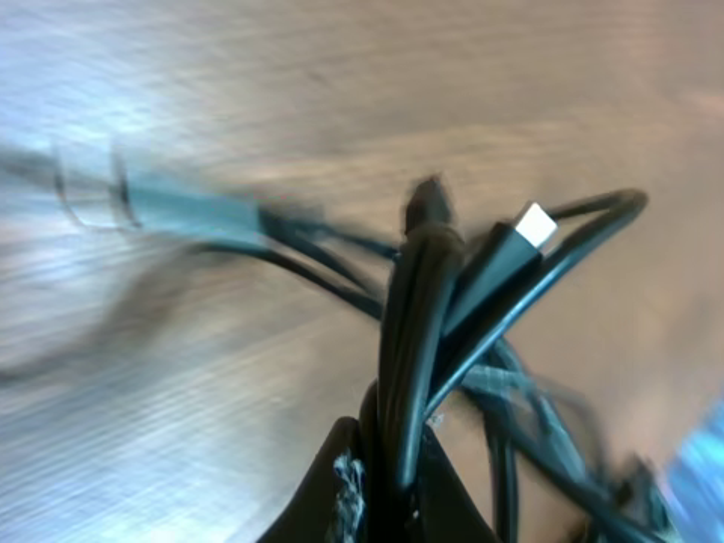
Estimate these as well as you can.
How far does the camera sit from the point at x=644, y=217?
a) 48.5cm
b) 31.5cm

a

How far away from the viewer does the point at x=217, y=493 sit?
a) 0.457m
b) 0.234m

b

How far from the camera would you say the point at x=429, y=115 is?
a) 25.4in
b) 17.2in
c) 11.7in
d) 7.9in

c

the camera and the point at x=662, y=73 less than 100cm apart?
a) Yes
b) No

a

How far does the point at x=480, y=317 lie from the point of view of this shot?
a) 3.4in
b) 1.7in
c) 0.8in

a

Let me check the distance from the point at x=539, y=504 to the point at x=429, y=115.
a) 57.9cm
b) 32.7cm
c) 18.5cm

b

